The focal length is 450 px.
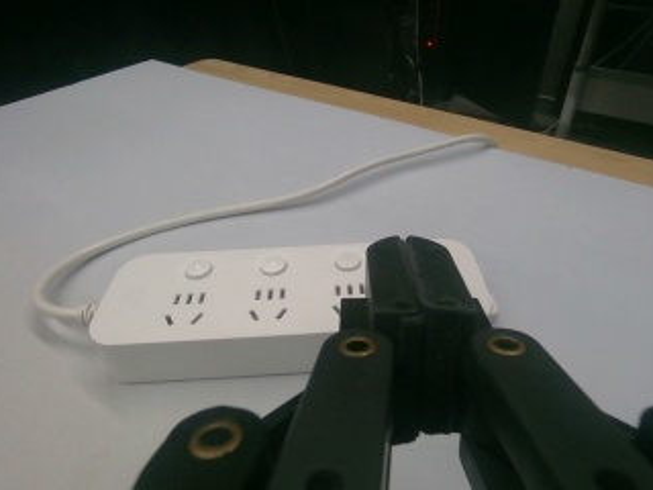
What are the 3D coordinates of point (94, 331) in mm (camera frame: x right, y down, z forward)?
(-112, 42, 221)

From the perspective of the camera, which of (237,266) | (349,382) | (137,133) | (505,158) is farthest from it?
(137,133)

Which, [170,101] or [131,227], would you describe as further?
[170,101]

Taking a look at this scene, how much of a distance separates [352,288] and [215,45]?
140.1 centimetres

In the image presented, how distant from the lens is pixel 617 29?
5.031ft

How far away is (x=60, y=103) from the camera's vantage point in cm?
55.6

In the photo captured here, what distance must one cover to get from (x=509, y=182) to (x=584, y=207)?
6.3cm

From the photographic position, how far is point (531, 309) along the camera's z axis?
0.260 meters

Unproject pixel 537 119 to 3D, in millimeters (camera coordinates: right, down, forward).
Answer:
(884, -525, 1794)

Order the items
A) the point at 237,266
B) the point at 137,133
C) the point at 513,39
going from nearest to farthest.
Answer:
1. the point at 237,266
2. the point at 137,133
3. the point at 513,39

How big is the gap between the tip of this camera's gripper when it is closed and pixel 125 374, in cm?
17.5

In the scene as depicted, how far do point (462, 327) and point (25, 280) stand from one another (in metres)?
0.314

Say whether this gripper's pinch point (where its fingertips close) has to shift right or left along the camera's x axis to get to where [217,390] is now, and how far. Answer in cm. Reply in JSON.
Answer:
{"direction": "left", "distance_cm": 7.1}

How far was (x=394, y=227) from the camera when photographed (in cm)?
33.0

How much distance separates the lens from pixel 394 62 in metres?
1.813

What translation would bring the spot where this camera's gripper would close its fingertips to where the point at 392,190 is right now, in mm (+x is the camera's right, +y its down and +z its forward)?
(40, -52, 260)

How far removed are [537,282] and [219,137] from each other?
33.5cm

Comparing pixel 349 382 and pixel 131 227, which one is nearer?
pixel 349 382

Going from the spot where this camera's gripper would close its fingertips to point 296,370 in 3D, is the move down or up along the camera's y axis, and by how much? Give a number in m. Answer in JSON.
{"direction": "down", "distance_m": 0.059}

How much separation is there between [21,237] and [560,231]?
0.398 metres

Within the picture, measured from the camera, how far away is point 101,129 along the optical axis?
49.0 centimetres

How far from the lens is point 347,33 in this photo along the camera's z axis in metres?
1.588

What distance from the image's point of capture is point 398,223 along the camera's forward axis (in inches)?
13.18

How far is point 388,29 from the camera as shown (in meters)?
1.612

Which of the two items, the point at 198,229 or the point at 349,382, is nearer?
the point at 349,382

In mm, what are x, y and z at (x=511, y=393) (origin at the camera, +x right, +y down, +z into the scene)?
(25, 20, 59)

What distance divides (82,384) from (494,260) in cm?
25.5
